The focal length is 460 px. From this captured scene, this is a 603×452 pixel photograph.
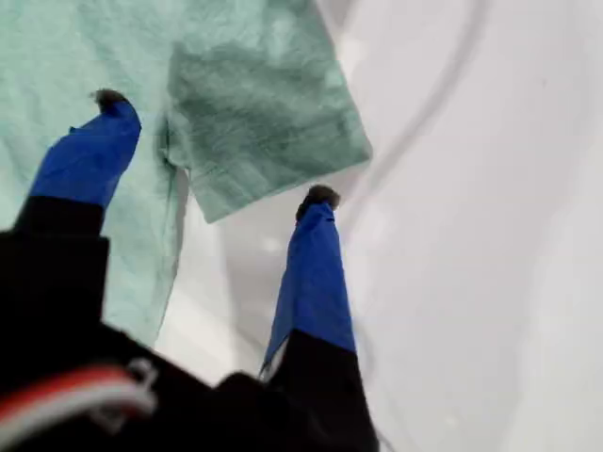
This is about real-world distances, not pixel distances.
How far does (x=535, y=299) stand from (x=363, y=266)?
83 mm

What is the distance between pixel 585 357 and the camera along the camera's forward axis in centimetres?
23.0

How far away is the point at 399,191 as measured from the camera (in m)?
0.22

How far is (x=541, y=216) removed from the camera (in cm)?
20.7

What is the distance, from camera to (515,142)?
0.20m

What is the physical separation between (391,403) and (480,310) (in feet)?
0.27

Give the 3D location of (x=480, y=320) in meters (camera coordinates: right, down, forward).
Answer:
(0.092, 0.048, 0.237)

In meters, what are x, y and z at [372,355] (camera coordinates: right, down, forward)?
(0.042, 0.074, 0.265)

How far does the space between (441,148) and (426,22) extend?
0.05 m

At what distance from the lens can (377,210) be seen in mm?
227

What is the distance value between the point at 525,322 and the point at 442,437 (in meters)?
0.09

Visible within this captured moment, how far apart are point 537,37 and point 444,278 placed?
114mm

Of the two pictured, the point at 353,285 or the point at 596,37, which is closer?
the point at 596,37

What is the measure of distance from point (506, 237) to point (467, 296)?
3.6cm

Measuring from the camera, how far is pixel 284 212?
0.24m

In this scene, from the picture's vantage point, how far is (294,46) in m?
0.20

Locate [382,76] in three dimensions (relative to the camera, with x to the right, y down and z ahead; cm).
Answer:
(3.6, -6.5, 20.0)

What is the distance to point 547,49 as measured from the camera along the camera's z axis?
18.0 centimetres

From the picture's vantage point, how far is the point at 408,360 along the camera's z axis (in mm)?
260

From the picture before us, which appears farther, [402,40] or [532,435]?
[532,435]
